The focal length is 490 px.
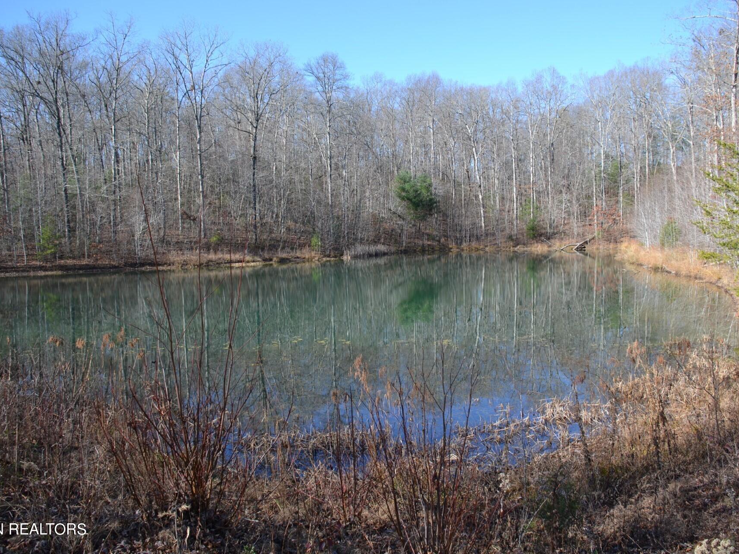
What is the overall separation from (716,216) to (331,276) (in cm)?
1708

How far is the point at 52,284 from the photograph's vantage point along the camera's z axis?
21.4 metres

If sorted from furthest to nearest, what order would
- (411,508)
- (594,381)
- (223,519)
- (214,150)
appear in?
(214,150)
(594,381)
(223,519)
(411,508)

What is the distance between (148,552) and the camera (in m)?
2.83

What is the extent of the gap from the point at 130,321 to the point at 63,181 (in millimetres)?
21563

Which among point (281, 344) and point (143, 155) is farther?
point (143, 155)

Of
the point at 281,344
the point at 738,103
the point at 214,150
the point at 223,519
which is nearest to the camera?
the point at 223,519

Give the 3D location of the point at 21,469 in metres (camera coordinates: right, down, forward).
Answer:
(-2.82, 1.56, 4.07)

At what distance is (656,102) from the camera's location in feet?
126

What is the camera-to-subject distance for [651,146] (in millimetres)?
46408

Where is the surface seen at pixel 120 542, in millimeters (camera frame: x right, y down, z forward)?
(-1461, 1558, 2926)

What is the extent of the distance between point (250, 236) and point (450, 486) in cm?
3066

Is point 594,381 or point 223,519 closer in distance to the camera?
point 223,519

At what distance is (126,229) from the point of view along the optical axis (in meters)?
30.0

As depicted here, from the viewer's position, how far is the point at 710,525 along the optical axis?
3.14m

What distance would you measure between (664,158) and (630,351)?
46.4 metres

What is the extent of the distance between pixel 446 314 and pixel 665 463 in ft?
32.5

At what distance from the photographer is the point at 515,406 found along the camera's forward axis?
6936 mm

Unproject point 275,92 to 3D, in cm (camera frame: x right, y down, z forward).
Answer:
(-657, -1296, 3454)

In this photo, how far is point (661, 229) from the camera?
2521 centimetres

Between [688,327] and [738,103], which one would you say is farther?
[738,103]

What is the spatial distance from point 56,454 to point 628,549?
4.30m

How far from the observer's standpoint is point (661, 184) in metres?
31.0
